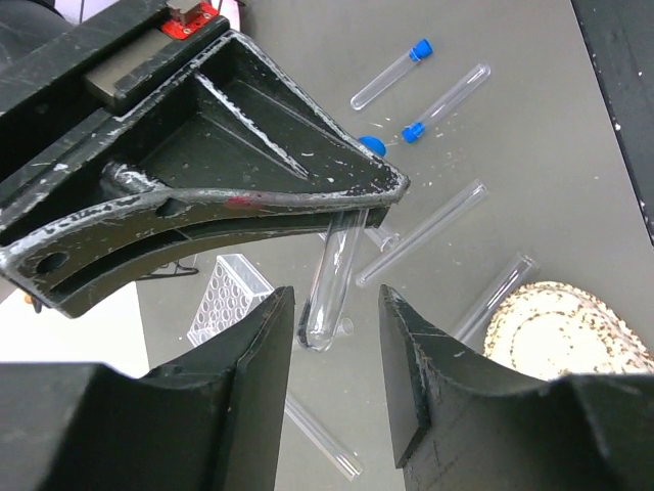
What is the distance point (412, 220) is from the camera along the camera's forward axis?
35.9 centimetres

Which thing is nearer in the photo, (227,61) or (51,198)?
(51,198)

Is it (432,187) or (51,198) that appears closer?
(51,198)

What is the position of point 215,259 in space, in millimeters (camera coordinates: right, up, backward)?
(-160, -18, -546)

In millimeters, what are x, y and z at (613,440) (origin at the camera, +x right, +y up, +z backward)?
(21, -15, -30)

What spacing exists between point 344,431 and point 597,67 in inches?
15.14

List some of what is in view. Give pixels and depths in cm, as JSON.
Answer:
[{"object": "tube", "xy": [337, 271], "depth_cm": 13.2}]

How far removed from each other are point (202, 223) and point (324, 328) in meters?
0.06

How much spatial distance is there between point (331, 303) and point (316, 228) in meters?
0.03

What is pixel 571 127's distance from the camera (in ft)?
0.91

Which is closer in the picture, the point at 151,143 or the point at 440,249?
the point at 151,143

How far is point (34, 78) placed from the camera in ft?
0.33

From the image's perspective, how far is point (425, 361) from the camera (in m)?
0.08

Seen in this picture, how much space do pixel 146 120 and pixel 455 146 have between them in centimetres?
27.0

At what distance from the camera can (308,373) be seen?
1.460 ft

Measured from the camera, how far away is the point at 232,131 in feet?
0.45

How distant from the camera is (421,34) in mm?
346

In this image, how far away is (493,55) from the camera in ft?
1.01
